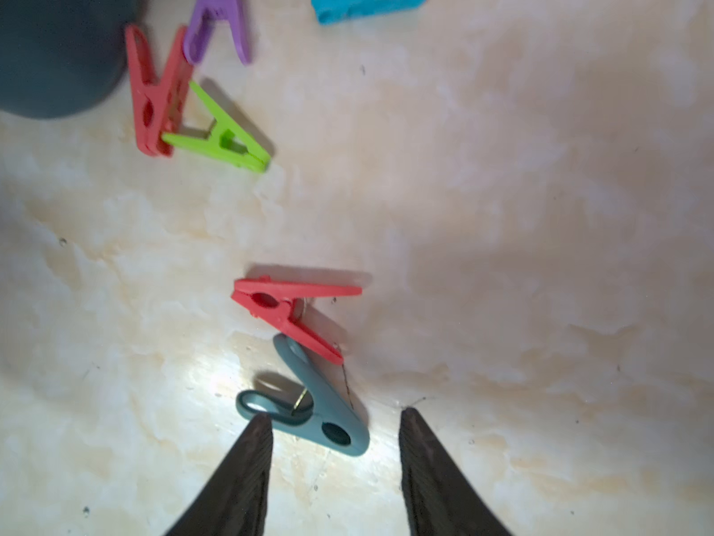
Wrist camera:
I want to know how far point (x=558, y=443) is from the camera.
14.0 cm

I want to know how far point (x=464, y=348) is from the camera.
14.0 cm

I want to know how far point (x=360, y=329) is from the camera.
14.1 cm

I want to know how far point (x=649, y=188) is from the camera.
14.0 cm

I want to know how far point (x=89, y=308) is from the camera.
14.3 cm

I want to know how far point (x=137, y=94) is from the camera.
12.9 cm

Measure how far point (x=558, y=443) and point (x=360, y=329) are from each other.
9.9 cm

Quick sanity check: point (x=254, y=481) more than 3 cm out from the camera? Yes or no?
Yes

